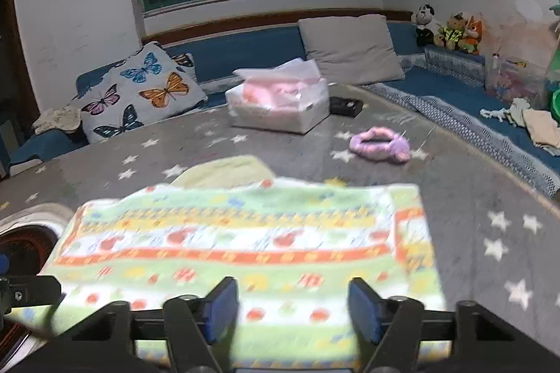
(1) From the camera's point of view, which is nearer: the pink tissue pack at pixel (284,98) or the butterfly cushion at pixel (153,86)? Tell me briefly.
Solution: The pink tissue pack, I think.
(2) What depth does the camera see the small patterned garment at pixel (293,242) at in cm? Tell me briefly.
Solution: 20.9 cm or so.
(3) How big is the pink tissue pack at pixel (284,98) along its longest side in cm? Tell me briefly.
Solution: About 14.2 cm, I think.
